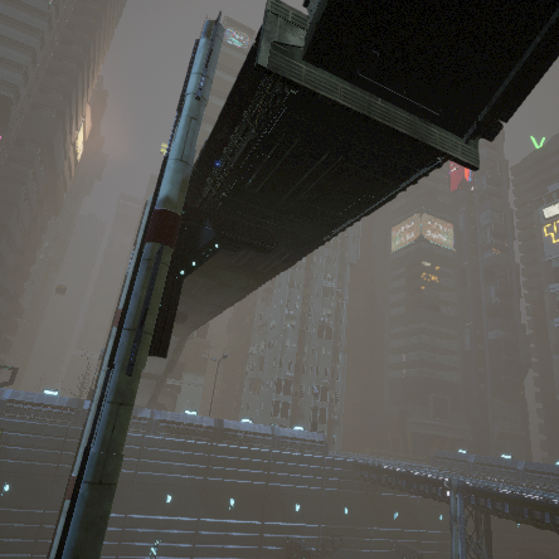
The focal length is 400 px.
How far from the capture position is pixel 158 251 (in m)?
11.0

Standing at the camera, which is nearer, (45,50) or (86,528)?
(86,528)

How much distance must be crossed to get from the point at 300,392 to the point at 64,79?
55.5 meters

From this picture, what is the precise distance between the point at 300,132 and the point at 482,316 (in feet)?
248

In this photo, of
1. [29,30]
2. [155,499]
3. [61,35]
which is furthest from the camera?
[61,35]

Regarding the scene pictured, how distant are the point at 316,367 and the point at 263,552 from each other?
2690 centimetres

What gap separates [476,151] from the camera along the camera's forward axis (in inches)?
371

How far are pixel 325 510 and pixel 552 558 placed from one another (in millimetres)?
32162

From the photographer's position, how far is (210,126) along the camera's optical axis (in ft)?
218

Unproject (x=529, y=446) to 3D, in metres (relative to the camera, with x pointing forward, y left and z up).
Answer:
(70.57, -42.70, -28.52)

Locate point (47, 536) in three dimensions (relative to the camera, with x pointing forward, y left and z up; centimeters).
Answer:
(2997, 1732, -1915)

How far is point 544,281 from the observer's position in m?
74.6

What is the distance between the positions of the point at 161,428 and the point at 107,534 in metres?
8.45

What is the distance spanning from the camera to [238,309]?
7465 centimetres

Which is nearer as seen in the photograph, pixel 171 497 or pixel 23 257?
pixel 171 497

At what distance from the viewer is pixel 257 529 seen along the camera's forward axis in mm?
36463

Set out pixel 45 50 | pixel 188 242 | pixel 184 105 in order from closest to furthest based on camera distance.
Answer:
pixel 188 242 < pixel 184 105 < pixel 45 50

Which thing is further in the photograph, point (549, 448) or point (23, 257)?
point (549, 448)

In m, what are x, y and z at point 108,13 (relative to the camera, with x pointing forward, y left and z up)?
(63.69, 27.64, 43.06)

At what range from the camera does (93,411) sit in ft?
71.7

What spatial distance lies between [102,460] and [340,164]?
30.2 feet

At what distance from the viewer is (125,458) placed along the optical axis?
33505mm

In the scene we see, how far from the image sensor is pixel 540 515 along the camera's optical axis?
25.4m
